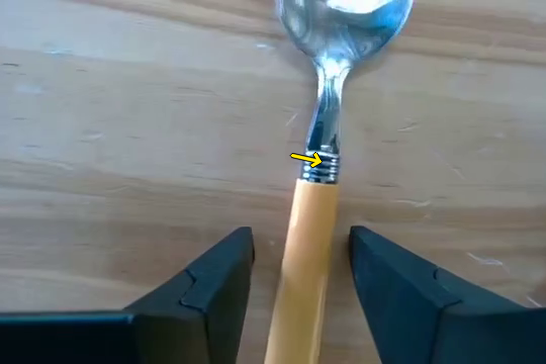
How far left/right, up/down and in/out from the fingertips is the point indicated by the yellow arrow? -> right: 5 mm, then up: 26 mm, then forward: 3 mm
